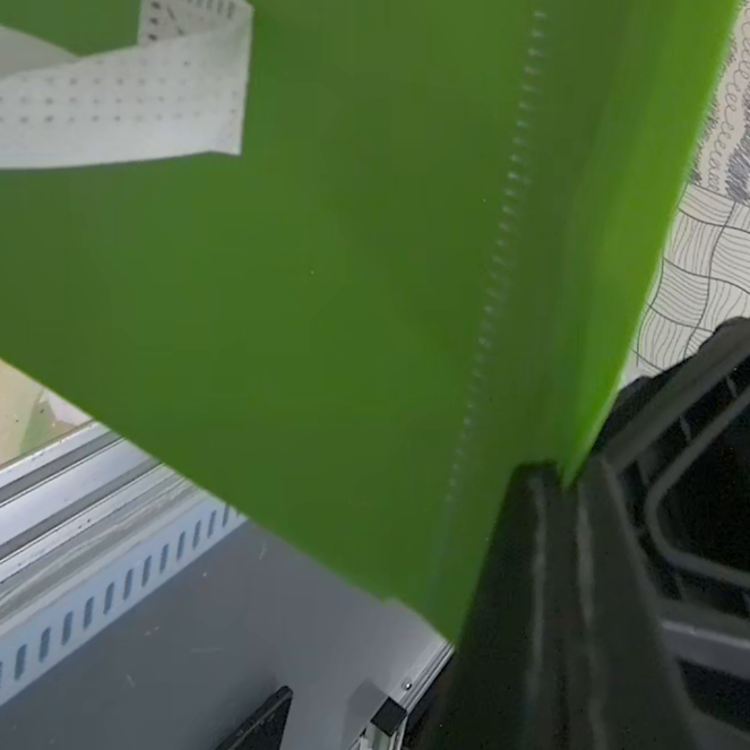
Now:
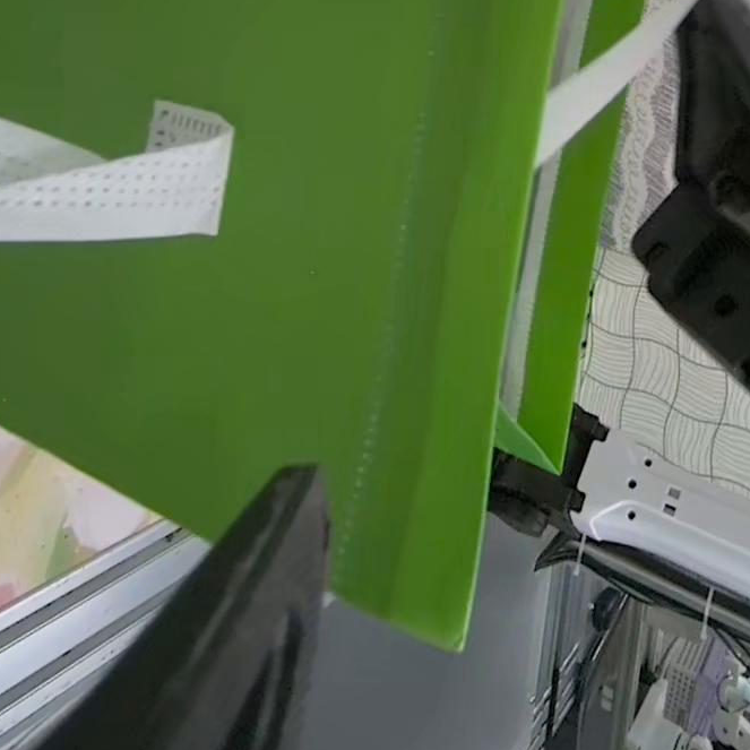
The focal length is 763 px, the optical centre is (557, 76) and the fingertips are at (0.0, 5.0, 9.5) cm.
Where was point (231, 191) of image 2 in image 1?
[254, 94]
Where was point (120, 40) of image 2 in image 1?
out of view
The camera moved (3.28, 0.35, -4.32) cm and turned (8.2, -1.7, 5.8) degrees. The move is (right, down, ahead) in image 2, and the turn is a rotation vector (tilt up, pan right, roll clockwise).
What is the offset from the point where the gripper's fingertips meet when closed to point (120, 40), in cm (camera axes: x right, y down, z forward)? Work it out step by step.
Match in image 1: out of view, so can't triangulate
Depth by eye ≈ 19.2 cm
Right of the camera = (x - centre x) · depth / focal length = (120 - 557) · 19.2 / 763 = -11.0 cm
Down from the camera = (y - centre y) · depth / focal length = (40 - 76) · 19.2 / 763 = -0.9 cm
Offset = (right, down, depth) - fingertips = (-11.0, -0.9, 19.2) - (0.0, 5.0, 9.5) = (-11.0, -5.9, 9.7) cm
Between the fingers? no
